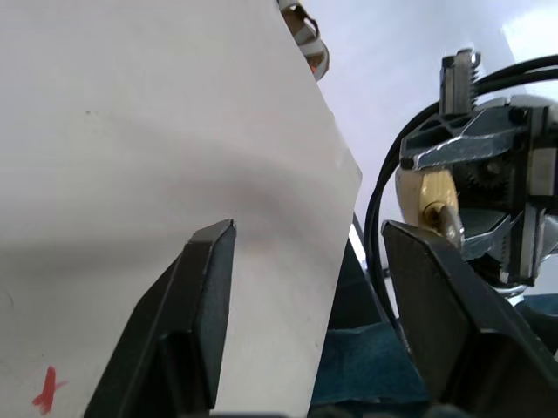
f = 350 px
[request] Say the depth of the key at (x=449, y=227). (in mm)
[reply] 95
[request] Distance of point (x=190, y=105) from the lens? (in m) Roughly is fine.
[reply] 0.28
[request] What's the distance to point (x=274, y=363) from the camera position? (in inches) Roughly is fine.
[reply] 10
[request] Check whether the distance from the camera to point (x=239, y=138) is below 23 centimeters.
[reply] No
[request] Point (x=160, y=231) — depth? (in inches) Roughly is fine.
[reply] 8
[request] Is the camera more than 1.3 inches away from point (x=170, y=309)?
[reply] Yes
